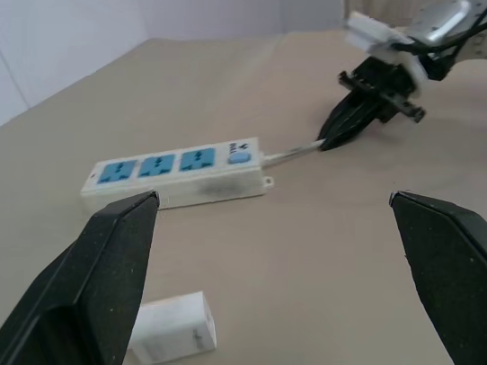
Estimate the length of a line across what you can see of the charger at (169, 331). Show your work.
Physical span: about 3.6 cm
Edges: (163, 299), (176, 359)
Span in the image = sqrt((176 - 163)^2 + (359 - 299)^2) = 61 px
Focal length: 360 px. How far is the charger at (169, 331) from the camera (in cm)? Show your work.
Distance = focal length * physical span / span in the image = 360 * 3.6 / 61 = 21.2 cm
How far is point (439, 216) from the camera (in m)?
0.078
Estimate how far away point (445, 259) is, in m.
0.076
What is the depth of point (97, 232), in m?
0.072
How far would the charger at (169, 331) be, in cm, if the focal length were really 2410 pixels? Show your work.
Distance = focal length * physical span / span in the image = 2410 * 3.6 / 61 = 142.2 cm
